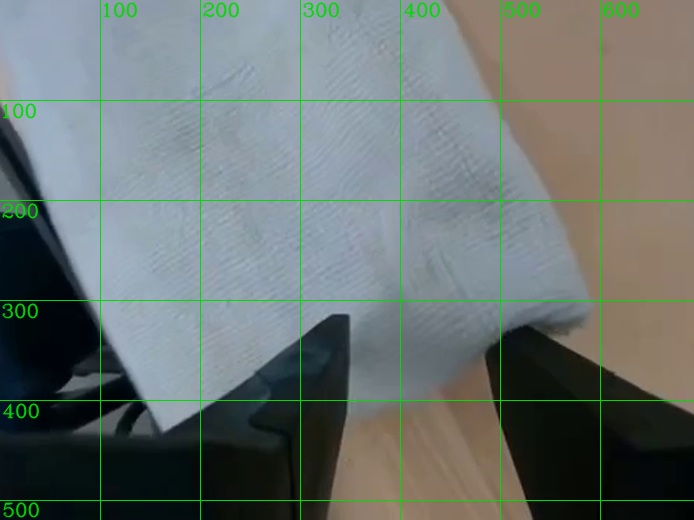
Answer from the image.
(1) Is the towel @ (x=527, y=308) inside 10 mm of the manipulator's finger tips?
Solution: no
